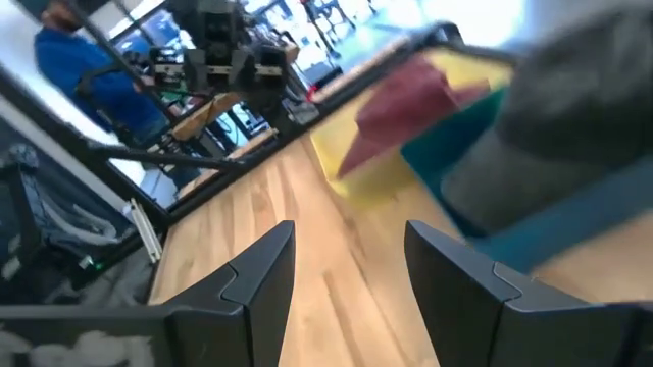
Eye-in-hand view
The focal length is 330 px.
Q: What's the offset between my fingertips and the grey hat at (x=569, y=132), per axis of my own frame?
1: right by 0.189 m / up by 0.002 m / forward by 0.172 m
2: left by 0.189 m / up by 0.002 m / forward by 0.172 m
A: 1
Q: What's the offset between my fingertips and the maroon cloth at (x=413, y=100), per axis of my own frame?
1: right by 0.100 m / up by 0.009 m / forward by 0.333 m
2: left by 0.100 m / up by 0.009 m / forward by 0.333 m
A: 1
